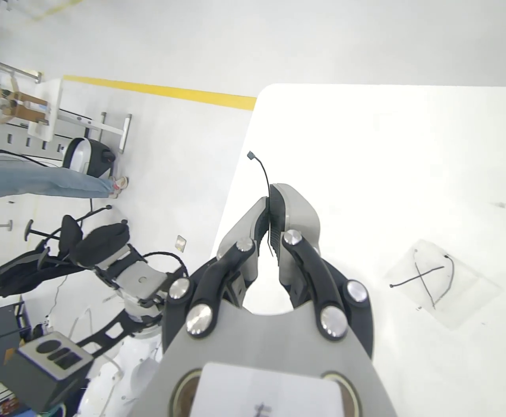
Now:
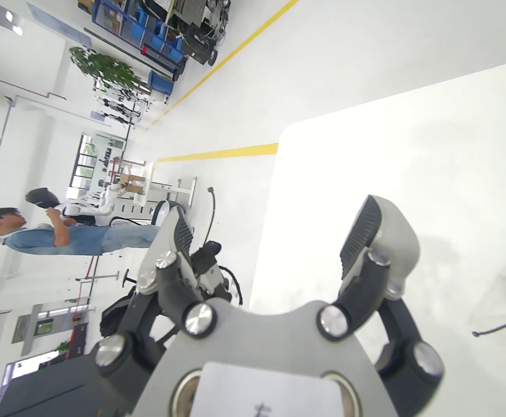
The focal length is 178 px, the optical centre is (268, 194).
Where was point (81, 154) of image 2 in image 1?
out of view
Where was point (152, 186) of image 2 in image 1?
[61, 115]
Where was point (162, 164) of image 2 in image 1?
[74, 85]
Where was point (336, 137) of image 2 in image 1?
[318, 113]
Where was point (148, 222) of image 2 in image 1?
[58, 163]
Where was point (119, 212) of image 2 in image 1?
[4, 143]
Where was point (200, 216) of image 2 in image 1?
[138, 165]
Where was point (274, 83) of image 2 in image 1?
[245, 16]
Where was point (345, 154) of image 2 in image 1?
[324, 134]
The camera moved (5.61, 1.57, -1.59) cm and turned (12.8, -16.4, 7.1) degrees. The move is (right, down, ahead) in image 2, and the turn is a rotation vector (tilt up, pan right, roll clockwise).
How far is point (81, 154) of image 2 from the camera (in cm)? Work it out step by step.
Same point in image 1: out of view, so can't triangulate
Estimated depth: about 492.2 cm
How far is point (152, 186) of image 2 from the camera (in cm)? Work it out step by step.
Same point in image 1: (61, 115)
Lens distortion: small
Corrected for the turn = (61, 115) rotated by (-12.8, 16.4, -7.1) degrees = (155, 187)
Shift in x = 155 - 152 = 3 px, too small to triangulate
Estimated depth: about 251.3 cm
